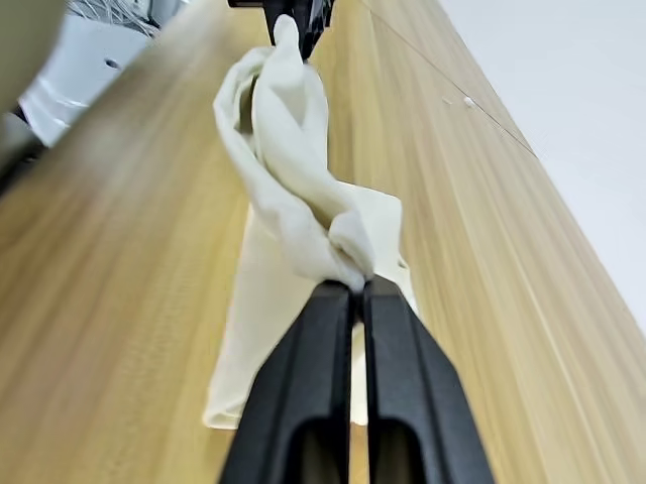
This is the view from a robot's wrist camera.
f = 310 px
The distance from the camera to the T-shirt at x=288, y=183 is 10.4 cm.
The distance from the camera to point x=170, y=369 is 17.0 cm.
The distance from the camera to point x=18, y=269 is 15.8 cm.
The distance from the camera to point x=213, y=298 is 20.1 cm.
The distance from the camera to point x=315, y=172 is 9.9 cm.
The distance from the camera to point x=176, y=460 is 15.3 cm.
